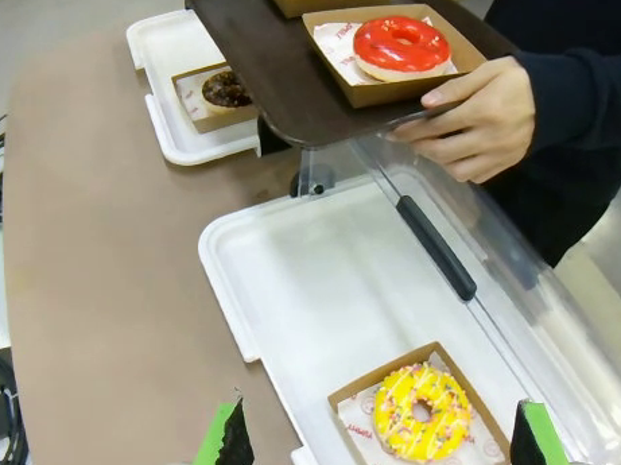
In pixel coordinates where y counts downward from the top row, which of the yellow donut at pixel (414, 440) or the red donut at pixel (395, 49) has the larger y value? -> The yellow donut.
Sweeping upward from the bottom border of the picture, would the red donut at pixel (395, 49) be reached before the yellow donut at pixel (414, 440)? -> No.
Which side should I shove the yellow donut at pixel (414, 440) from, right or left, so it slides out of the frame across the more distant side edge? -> Right.
